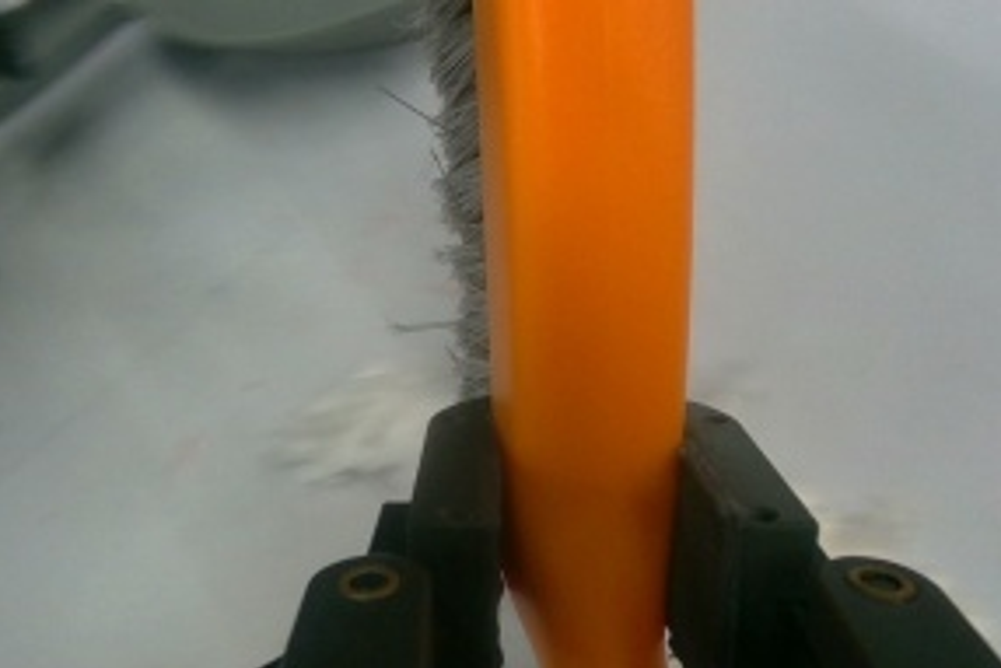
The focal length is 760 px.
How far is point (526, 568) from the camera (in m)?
0.094
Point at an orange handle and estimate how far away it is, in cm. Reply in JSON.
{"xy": [586, 61], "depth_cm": 7.9}
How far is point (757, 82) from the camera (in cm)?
22.1
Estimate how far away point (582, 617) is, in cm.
9.1
